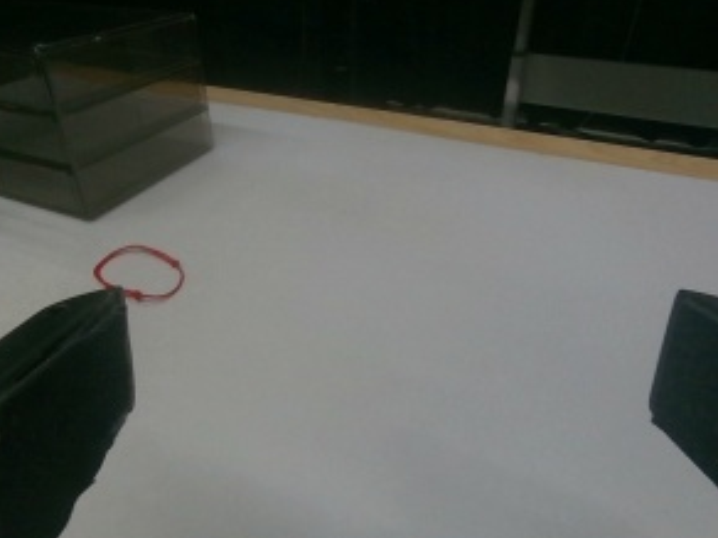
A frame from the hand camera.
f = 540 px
Which is at less depth: point (571, 504) or point (175, 217)?
[A] point (175, 217) [B] point (571, 504)
B
Depth estimate for point (134, 244), please.
[A] 61.5 cm [B] 31.5 cm [C] 16.1 cm [D] 120.2 cm
B
Distance, point (50, 431) to point (134, 244)?
[A] 43.6 cm [B] 10.6 cm [C] 27.2 cm [D] 17.0 cm
C
